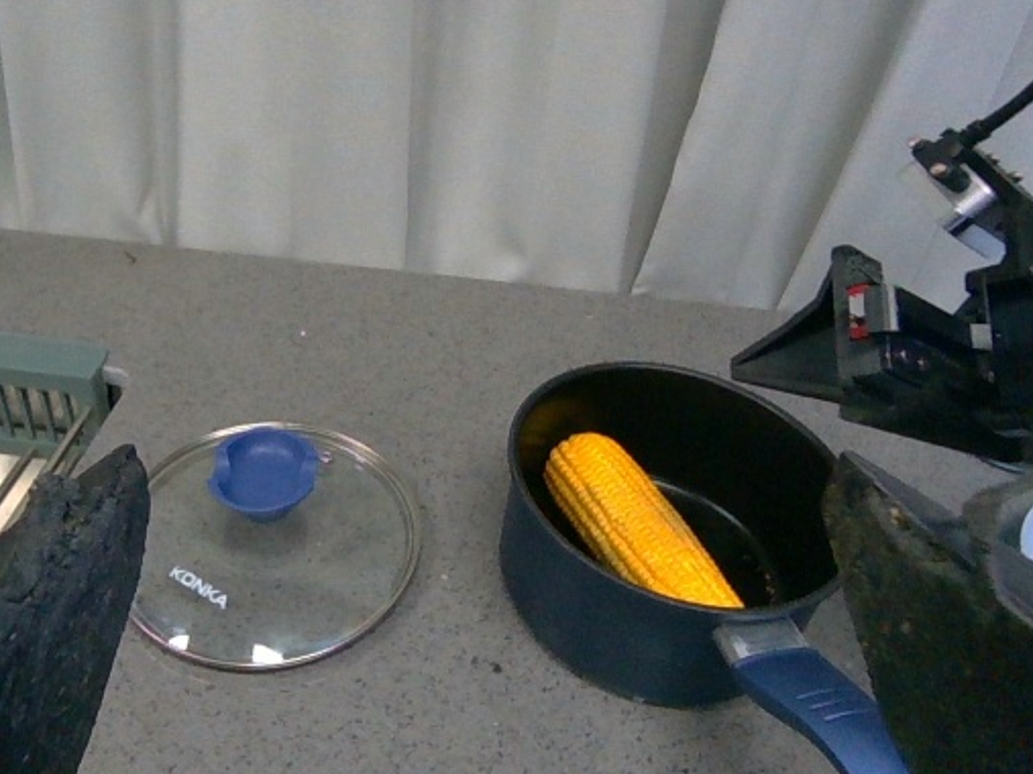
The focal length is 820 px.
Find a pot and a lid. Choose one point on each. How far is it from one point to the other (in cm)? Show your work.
Pot: at (742, 469), depth ≈ 46.3 cm
Lid: at (280, 555), depth ≈ 44.9 cm
Offset across the image ≈ 26.5 cm
Depth offset = 46.3 − 44.9 = 1.4 cm
Total distance = √(offset across the image² + depth offset²) = √(26.5² + 1.4²) = 26.5 cm
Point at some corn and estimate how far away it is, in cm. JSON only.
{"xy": [634, 530], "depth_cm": 40.7}
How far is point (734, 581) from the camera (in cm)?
44.4
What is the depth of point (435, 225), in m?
0.706
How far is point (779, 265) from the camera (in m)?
0.685
